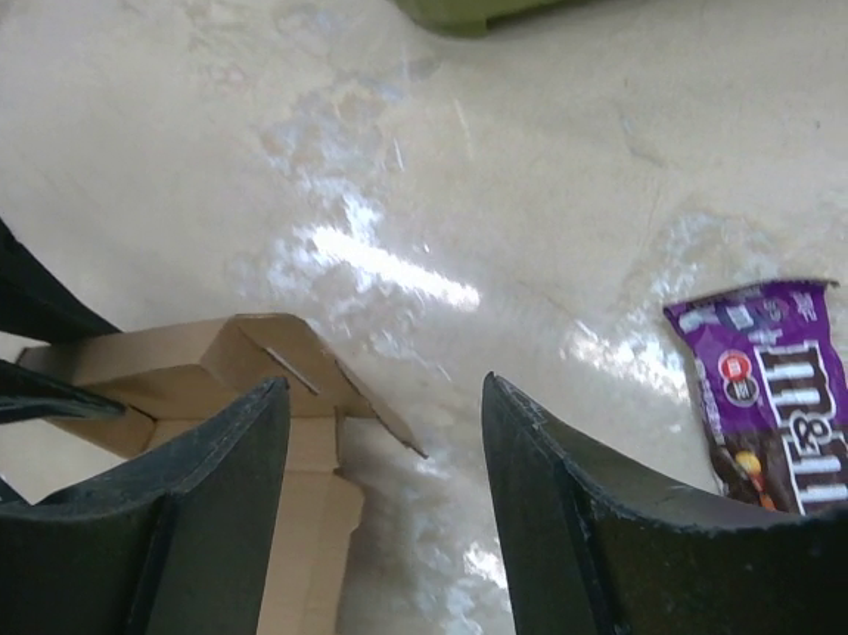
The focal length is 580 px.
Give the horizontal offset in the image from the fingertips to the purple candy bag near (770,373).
right: 5.6 in
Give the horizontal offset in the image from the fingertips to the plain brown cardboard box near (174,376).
left: 3.0 in
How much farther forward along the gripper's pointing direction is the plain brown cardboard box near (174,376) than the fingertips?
1.4 in
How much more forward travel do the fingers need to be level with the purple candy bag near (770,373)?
1.5 in
